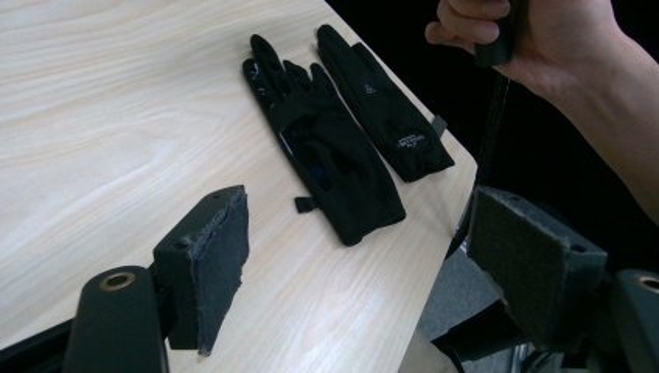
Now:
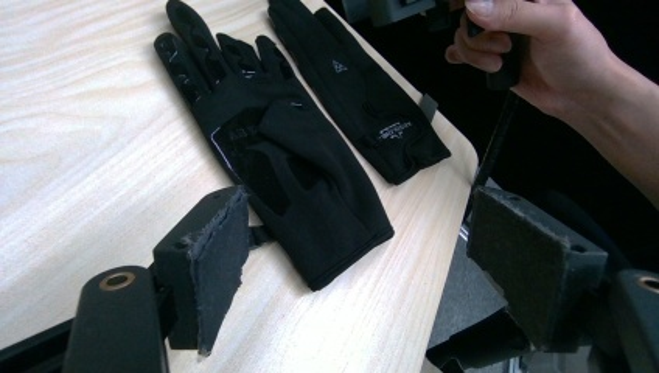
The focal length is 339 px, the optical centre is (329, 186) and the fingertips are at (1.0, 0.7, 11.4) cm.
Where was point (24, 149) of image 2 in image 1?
[168, 131]
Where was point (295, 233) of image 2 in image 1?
[335, 204]
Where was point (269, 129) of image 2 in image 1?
[318, 131]
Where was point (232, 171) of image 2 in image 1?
[293, 157]
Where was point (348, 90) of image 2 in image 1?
[376, 108]
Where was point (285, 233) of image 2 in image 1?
[327, 204]
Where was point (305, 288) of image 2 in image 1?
[340, 243]
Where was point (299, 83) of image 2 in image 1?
[339, 99]
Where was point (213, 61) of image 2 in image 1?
[282, 80]
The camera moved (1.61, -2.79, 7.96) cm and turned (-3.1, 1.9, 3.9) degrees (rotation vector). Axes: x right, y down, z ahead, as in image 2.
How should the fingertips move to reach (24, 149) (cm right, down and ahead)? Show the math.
Match in image 1: (168, 131)
Lens distortion: small
With the camera's turn undone = (168, 131) rotated by (3.1, -1.9, -3.9) degrees = (148, 123)
Parallax in x = 148 - 24 = 124 px
Pixels from centre = 148 - 329 = -181 px
Depth = (focal length * move right - pixels from centre * move ahead) / parallax = (339 * 1.61 - (-181) * 7.96) / 124 = (545.79 - (-1440.76)) / 124 = 1986.55 / 124 = 16.0 cm
Right of the camera ≈ -14.6 cm
Down from the camera ≈ -1.8 cm
From the fingertips = (right, down, depth) - fingertips = (-14.6, -1.8, 16.0) - (1.0, 0.7, 11.4) = (-15.6, -2.5, 4.6) cm
Is that point where the fingertips would close? no
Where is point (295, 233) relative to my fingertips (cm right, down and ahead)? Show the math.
Match in image 1: (335, 204)
Lens distortion: small
With the camera's turn undone = (335, 204) rotated by (3.1, -1.9, -3.9) degrees = (324, 186)
Parallax in y = 186 - 233 = -47 px
Pixels from centre = 186 - 186 = 0 px
Depth = (focal length * move down - pixels from centre * move ahead) / parallax = (339 * (-2.79) - 0 * 7.96) / (-47) = (-945.81 - 0) / (-47) = -945.81 / (-47) = 20.1 cm
Right of the camera = (x - centre x) * depth / focal length = (295 - 329) * 20.1 / 339 = -2.0 cm
Down from the camera = (y - centre y) * depth / focal length = (233 - 186) * 20.1 / 339 = 2.8 cm
From the fingertips = (right, down, depth) - fingertips = (-2.0, 2.8, 20.1) - (1.0, 0.7, 11.4) = (-3.0, 2.1, 8.7) cm
Is that point where the fingertips would close? no
